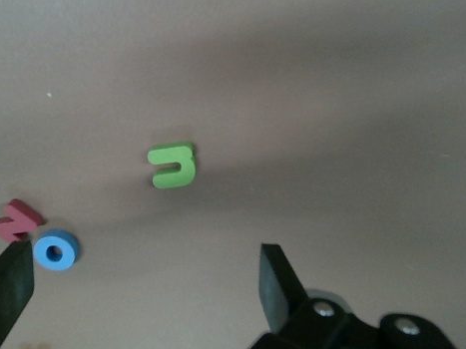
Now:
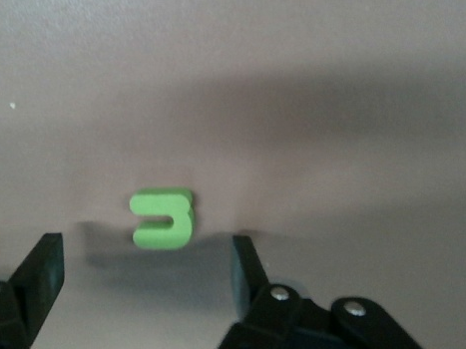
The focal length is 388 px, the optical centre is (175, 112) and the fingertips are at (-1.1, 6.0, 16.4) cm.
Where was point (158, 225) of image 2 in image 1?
[170, 170]
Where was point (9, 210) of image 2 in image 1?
[54, 174]
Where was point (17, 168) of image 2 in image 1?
[57, 140]
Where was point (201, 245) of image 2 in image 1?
[203, 181]
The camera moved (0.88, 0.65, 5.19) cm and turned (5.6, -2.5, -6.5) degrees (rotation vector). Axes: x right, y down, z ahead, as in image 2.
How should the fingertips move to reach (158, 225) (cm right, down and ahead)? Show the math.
Same point in image 1: (170, 170)
Lens distortion: small
Without the rotation = (170, 170) rotated by (-5.6, 2.5, 6.5) degrees = (178, 209)
Disparity in x = 178 - 158 = 20 px
Pixels from centre = 178 - 175 = 3 px
Depth = (focal length · move right - pixels from centre · move ahead) / disparity = (388 · 0.88 - 3 · 5.19) / 20 = (341.44 - 15.57) / 20 = 325.87 / 20 = 16.3 cm
Right of the camera = (x - centre x) · depth / focal length = (158 - 175) · 16.3 / 388 = -0.7 cm
Down from the camera = (y - centre y) · depth / focal length = (225 - 112) · 16.3 / 388 = 4.7 cm
Offset = (right, down, depth) - fingertips = (-0.7, 4.7, 16.3) - (-1.1, 6.0, 16.4) = (0.4, -1.3, -0.1) cm
Between the fingers? maybe
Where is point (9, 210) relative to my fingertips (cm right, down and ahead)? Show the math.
Same point in image 1: (54, 174)
Lens distortion: small
Without the rotation = (54, 174) rotated by (-5.6, 2.5, 6.5) degrees = (62, 199)
Disparity in x = 62 - 9 = 53 px
Pixels from centre = 62 - 175 = -113 px
Depth = (focal length · move right - pixels from centre · move ahead) / disparity = (388 · 0.88 - (-113) · 5.19) / 53 = (341.44 - (-586.47)) / 53 = 927.91 / 53 = 17.5 cm
Right of the camera = (x - centre x) · depth / focal length = (9 - 175) · 17.5 / 388 = -7.5 cm
Down from the camera = (y - centre y) · depth / focal length = (210 - 112) · 17.5 / 388 = 4.4 cm
Offset = (right, down, depth) - fingertips = (-7.5, 4.4, 17.5) - (-1.1, 6.0, 16.4) = (-6.4, -1.6, 1.1) cm
Between the fingers? no
